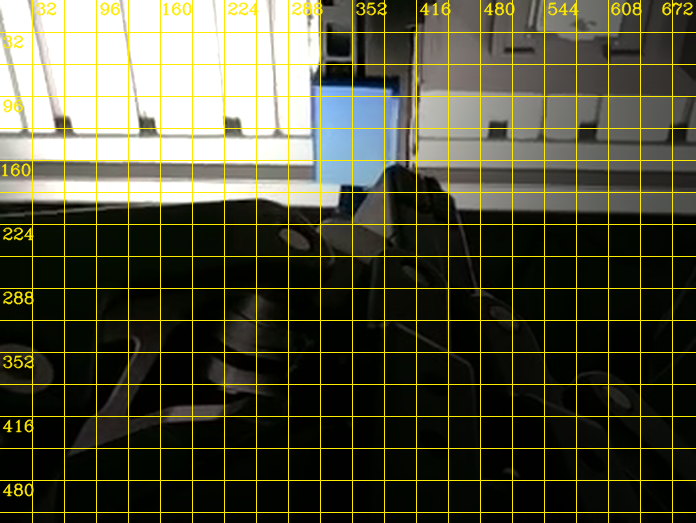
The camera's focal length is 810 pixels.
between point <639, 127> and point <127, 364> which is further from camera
point <639, 127>
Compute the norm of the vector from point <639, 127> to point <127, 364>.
12.3 inches
